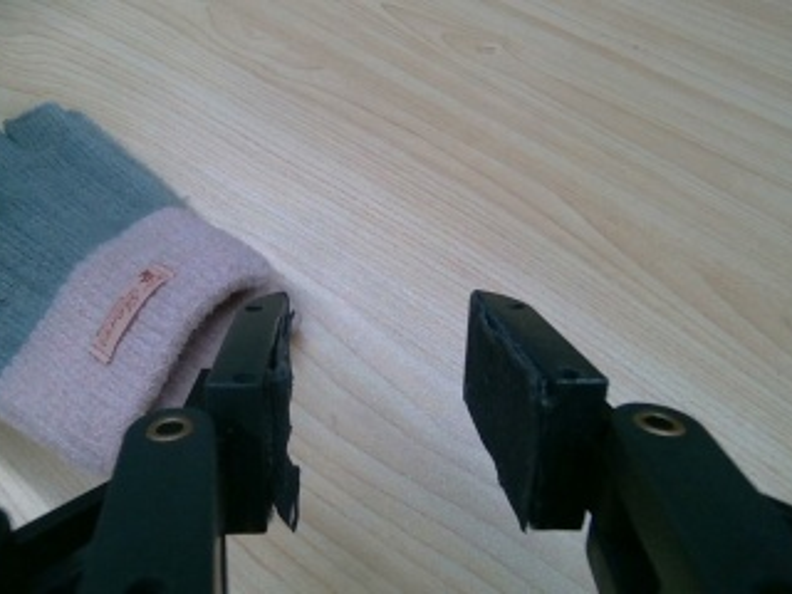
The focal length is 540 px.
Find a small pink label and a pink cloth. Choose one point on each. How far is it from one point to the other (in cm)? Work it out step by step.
Small pink label: at (154, 278), depth ≈ 15.8 cm
Pink cloth: at (70, 399), depth ≈ 14.8 cm
Offset in the image plane ≈ 3.9 cm
Depth offset = 15.8 − 14.8 = 1.0 cm
Distance = √(offset in the image plane² + depth offset²) = √(3.9² + 1.0²) = 4.0 cm
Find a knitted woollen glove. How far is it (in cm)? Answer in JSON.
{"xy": [77, 216], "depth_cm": 20.6}
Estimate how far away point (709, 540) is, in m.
0.051
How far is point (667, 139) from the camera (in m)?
0.242
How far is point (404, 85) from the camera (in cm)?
25.8
